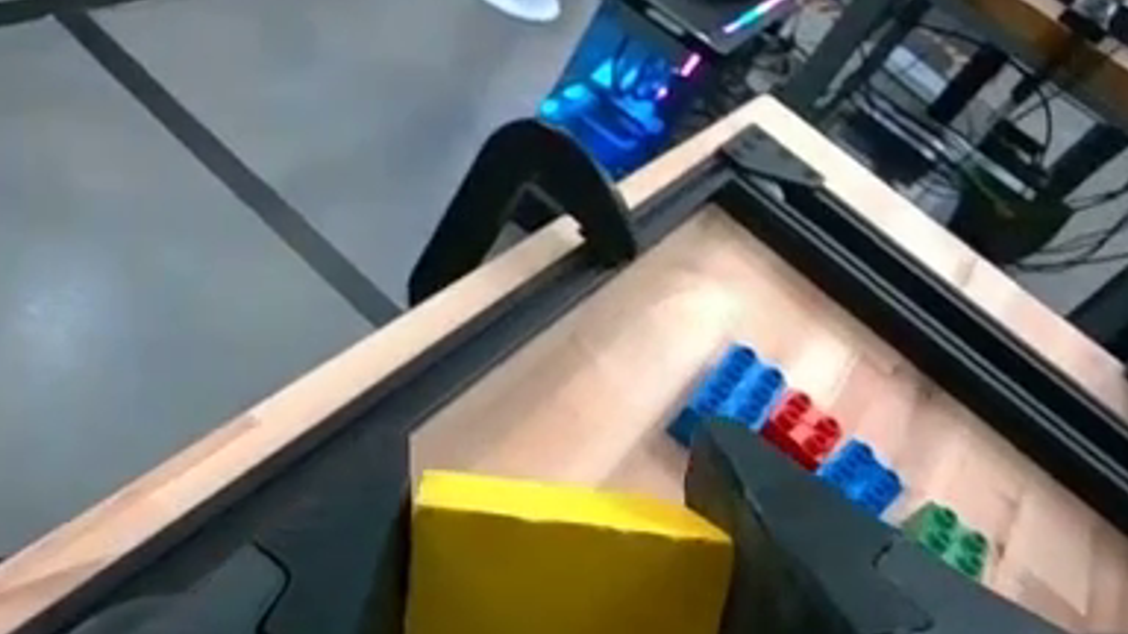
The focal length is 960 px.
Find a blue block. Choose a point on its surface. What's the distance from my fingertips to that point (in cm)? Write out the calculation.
Where the fingertips would meet: at (540, 473), depth ≈ 11.0 cm
Blue block: at (847, 462), depth ≈ 42.6 cm
Forward = object depth - fingertip depth = 42.6 - 11.0 = 31.6 cm
Right of the fingertips ≈ 16.7 cm
Down from the fingertips ≈ 5.1 cm
Total distance = sqrt(forward^2 + right^2 + down^2) = sqrt(31.6^2 + 16.7^2 + 5.1^2) = 36.1 cm
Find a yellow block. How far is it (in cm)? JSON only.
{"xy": [568, 576], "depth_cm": 9.0}
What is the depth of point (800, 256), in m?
0.56
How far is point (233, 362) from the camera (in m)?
1.45
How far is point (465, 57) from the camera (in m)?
2.33
